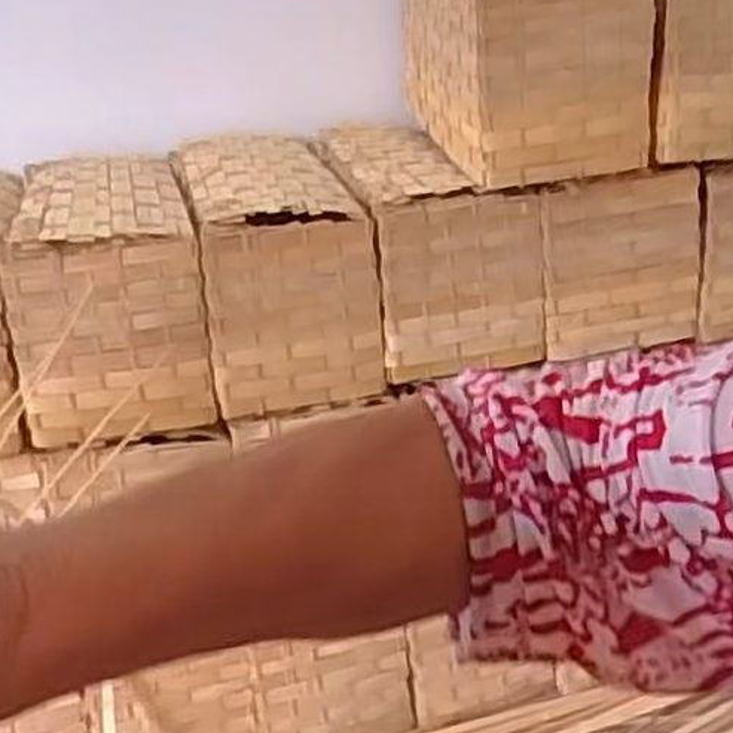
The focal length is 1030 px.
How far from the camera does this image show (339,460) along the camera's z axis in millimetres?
319

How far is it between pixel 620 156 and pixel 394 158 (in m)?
0.296

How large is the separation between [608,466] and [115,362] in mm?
788

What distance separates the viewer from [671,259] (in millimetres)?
1126

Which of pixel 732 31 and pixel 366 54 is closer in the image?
pixel 732 31

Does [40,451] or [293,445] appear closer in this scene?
[293,445]

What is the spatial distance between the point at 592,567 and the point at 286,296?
29.40 inches

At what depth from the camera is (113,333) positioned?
103.8cm

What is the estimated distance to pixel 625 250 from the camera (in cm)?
112.0

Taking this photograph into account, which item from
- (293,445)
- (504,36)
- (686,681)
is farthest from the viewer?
(504,36)

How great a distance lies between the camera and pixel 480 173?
104.3cm

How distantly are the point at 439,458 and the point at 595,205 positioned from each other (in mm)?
825

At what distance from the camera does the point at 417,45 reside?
1257 mm

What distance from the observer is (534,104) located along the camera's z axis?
3.302 ft

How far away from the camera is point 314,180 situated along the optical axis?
1199 mm

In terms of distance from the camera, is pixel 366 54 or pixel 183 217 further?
pixel 366 54

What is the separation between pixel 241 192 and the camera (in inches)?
44.91

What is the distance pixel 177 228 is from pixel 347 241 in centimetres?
17.3

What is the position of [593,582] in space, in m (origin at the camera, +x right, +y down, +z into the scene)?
(0.078, 0.073, 0.349)

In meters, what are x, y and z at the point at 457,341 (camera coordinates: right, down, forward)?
(0.099, -0.028, 1.118)

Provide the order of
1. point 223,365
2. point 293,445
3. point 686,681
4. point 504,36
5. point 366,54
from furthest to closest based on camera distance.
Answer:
1. point 366,54
2. point 223,365
3. point 504,36
4. point 686,681
5. point 293,445

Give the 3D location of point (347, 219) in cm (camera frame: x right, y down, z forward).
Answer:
(-1.9, -15.3, 106.9)

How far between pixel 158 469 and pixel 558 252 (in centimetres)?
48.7
